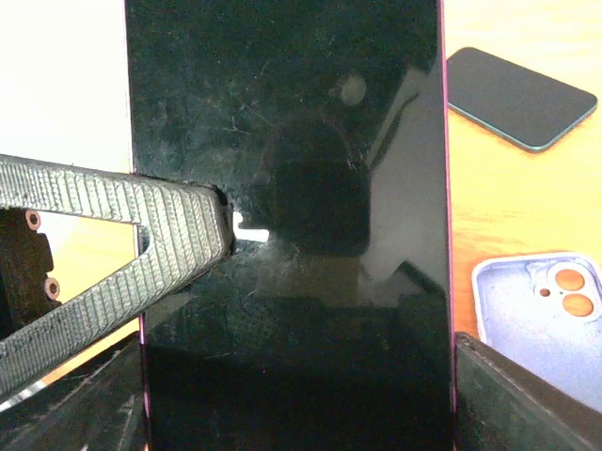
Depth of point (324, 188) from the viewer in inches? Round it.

3

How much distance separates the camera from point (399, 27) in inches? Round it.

3

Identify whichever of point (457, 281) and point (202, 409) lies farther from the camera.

point (457, 281)

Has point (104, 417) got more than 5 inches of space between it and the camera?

no

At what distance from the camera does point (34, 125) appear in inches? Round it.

20

